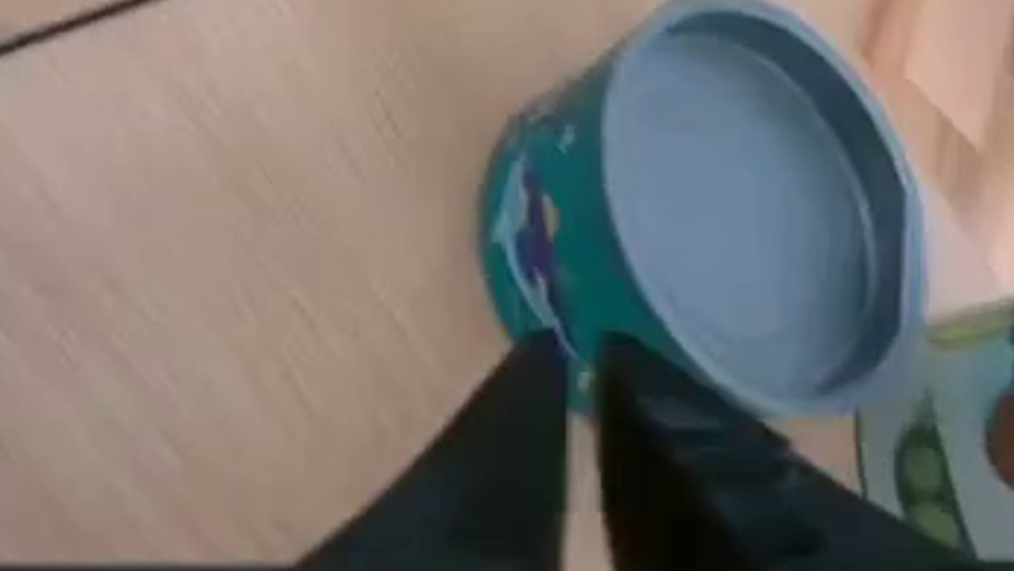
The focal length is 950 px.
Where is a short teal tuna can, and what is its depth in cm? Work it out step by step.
Pixel: (698, 191)
Opposite edges: (485, 203), (918, 203)
Span in pixels = 918 - 485 = 433 px
Real span ≈ 7.1 cm
Distance from the camera = focal length · real span / span in pixels = 950 · 7.1 / 433 = 15.6 cm
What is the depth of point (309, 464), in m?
0.127
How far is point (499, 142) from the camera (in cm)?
16.0
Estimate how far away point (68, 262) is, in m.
0.119
